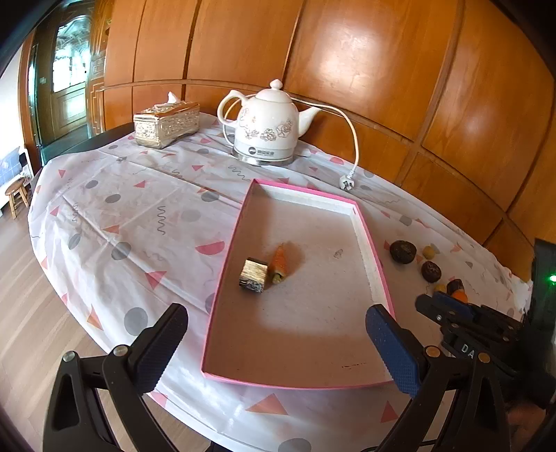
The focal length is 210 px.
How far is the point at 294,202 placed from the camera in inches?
14.32

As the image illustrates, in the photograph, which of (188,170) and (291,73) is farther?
(291,73)

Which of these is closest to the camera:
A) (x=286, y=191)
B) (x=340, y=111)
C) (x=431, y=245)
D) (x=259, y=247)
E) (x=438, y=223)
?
(x=259, y=247)

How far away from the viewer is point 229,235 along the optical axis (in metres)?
0.285

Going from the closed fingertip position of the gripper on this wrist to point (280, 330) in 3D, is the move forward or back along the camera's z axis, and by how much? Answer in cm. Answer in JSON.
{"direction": "forward", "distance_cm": 7.0}

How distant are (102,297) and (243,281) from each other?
0.169 meters

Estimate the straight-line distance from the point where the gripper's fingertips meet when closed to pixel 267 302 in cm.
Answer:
9.5

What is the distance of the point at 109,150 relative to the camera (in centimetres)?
42.2

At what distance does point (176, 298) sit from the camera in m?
0.201

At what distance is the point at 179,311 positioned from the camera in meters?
0.098

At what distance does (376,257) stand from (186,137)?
1.848 ft

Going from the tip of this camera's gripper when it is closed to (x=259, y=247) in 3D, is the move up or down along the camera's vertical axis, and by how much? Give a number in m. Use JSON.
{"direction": "up", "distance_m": 0.029}

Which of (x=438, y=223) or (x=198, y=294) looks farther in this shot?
(x=438, y=223)

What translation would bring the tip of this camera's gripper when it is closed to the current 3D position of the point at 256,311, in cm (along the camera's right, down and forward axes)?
(-1.9, 3.6, 8.0)

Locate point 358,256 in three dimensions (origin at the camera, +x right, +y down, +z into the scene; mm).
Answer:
(122, 20, 301)

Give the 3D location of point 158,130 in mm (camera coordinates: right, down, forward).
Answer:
(-291, -278, 419)

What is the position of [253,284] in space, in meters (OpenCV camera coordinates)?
(-0.023, 0.041, 0.208)

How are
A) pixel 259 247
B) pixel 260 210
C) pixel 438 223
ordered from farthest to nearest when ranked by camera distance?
1. pixel 438 223
2. pixel 260 210
3. pixel 259 247

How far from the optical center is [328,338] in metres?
0.202

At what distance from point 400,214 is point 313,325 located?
338 millimetres

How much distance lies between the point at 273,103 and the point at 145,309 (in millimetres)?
433

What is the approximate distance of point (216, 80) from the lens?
51.6 cm

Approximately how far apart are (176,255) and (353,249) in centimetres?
24.9

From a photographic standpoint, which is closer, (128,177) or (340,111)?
(128,177)

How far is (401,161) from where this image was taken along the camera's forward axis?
0.464 meters

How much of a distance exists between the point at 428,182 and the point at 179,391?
0.658 meters

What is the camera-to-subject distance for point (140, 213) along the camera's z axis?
0.918ft
